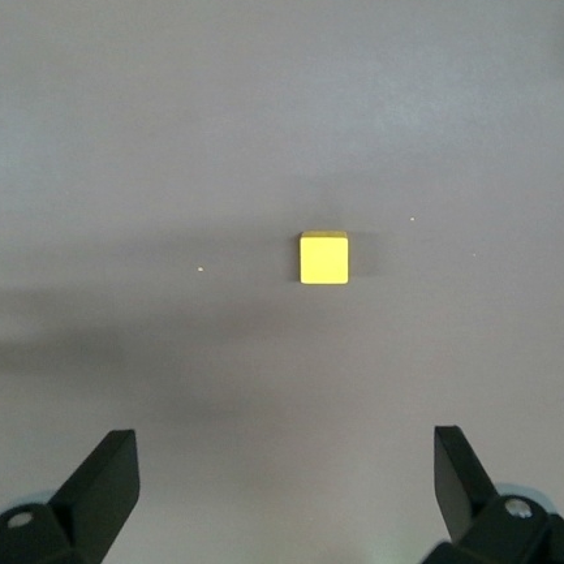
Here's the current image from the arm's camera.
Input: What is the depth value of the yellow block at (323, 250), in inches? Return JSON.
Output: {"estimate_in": 20.7}
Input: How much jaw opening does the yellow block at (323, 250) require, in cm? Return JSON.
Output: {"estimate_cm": 4.9}
